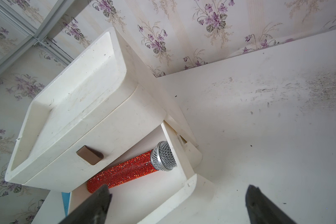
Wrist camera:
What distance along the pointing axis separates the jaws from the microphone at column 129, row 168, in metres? approx. 0.138 m
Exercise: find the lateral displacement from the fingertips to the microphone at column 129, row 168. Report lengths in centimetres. left: 9.2 cm
